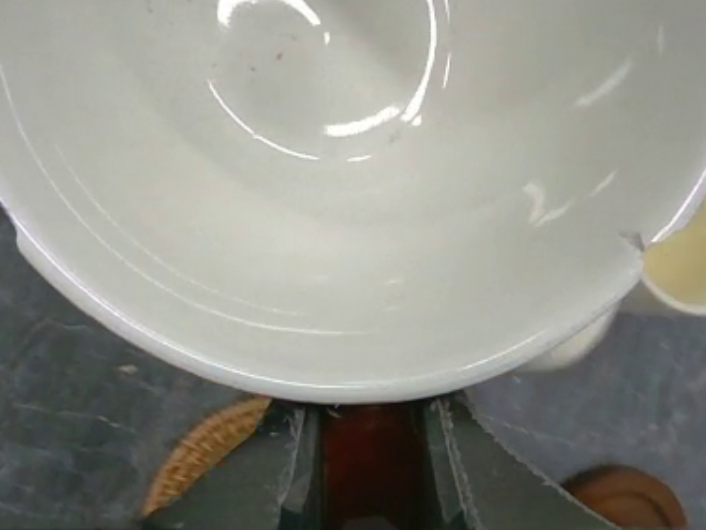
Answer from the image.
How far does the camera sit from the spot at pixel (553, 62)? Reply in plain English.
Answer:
The camera is separated from the spot at pixel (553, 62) by 13.9 cm.
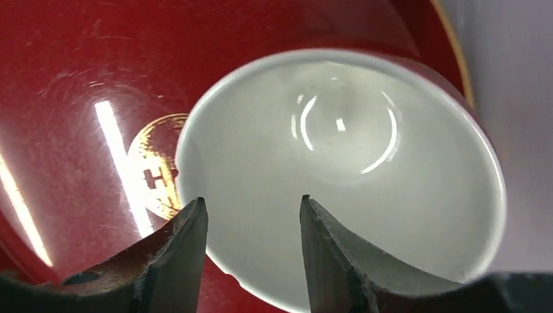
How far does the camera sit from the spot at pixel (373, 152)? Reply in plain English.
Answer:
The camera is separated from the spot at pixel (373, 152) by 18.6 cm.
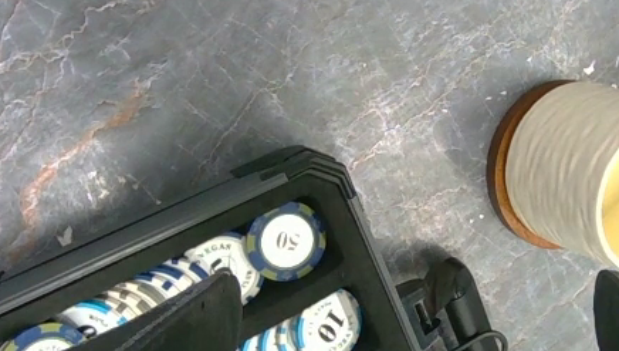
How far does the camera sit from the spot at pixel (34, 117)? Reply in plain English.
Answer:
The camera is separated from the spot at pixel (34, 117) by 30.9 cm.
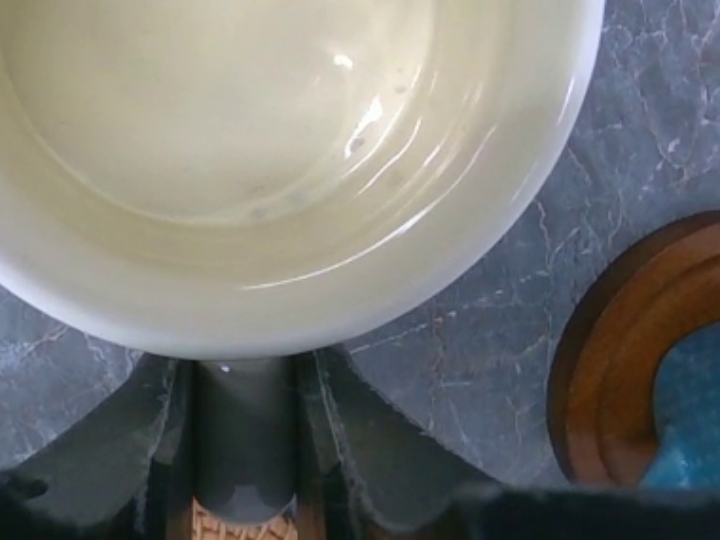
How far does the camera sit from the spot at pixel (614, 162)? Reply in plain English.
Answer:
The camera is separated from the spot at pixel (614, 162) by 24.5 cm.
